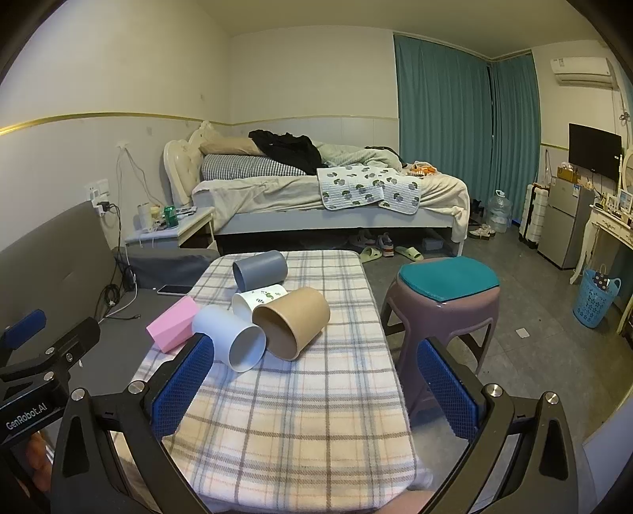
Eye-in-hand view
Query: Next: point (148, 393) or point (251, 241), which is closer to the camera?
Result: point (148, 393)
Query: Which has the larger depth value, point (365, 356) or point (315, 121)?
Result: point (315, 121)
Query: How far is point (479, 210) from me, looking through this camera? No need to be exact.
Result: about 278 cm
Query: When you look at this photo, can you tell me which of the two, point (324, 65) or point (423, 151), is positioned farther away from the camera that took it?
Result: point (423, 151)
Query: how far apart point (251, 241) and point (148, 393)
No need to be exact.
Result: about 185 cm
